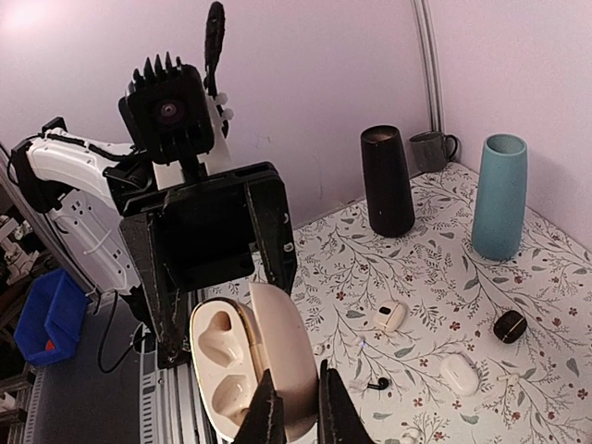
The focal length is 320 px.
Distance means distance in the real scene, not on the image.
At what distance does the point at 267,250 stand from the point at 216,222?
0.163 feet

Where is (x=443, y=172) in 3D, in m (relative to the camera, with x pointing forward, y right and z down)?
(0.744, 0.375, -0.122)

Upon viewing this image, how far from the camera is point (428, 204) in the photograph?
66.6 cm

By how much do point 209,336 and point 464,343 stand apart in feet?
1.428

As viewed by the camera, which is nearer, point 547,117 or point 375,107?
point 547,117

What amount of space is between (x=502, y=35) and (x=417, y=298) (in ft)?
1.690

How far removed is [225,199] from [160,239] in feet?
0.144

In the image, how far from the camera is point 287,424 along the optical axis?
0.063m

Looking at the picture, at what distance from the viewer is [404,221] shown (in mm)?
603

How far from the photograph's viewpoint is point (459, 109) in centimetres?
67.0

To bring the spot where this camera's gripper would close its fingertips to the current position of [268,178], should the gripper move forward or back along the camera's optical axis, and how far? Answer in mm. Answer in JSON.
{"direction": "forward", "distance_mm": 82}

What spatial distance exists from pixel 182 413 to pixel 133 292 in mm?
217

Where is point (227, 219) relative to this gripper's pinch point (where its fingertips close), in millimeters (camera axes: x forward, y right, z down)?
(91, -43, -53)

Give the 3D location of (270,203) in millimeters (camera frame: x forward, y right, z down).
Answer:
(165, -14, -9)

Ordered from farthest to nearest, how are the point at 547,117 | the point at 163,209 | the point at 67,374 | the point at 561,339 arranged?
the point at 67,374 > the point at 547,117 > the point at 561,339 > the point at 163,209

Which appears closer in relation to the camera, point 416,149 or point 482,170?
point 482,170

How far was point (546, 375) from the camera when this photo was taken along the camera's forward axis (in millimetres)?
309

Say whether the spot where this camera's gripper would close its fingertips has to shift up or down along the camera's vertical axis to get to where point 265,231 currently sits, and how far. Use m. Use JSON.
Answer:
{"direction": "up", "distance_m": 0.047}

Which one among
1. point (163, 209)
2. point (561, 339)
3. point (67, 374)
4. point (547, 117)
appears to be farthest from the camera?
point (67, 374)

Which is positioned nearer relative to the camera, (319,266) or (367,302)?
(367,302)

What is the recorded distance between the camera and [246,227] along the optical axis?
194 mm

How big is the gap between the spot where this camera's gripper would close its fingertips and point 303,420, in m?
0.029

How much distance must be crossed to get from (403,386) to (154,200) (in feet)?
1.301

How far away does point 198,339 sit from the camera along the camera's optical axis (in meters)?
0.101

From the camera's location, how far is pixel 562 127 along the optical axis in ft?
1.314

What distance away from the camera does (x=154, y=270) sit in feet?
0.463

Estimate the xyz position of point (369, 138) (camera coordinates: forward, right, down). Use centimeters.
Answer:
(52.6, 12.5, -14.2)
